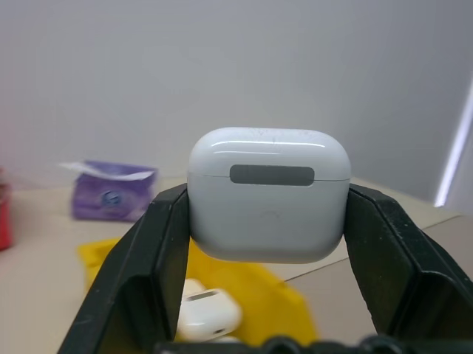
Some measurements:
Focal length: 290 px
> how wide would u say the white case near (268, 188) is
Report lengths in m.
0.047
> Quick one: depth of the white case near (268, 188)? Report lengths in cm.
8.5
